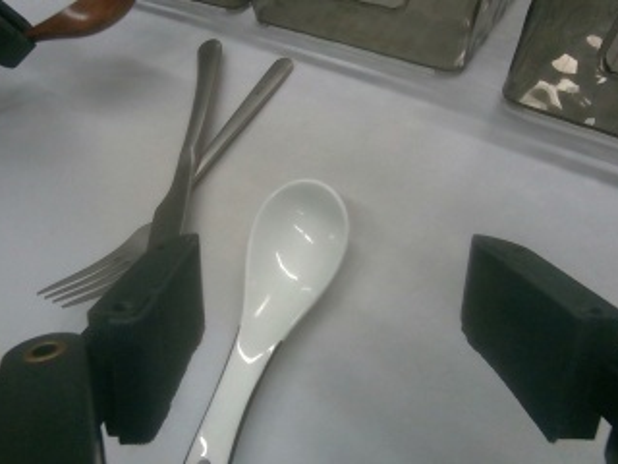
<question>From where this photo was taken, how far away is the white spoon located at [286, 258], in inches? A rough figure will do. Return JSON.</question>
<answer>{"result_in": 7}</answer>
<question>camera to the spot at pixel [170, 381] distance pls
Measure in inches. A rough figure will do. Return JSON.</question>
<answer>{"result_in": 3}</answer>
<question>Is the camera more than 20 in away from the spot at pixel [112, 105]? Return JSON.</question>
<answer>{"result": false}</answer>
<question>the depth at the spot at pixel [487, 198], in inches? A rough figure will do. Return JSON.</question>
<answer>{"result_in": 8}</answer>
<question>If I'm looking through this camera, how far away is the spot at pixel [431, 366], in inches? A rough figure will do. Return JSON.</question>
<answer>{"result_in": 6}</answer>
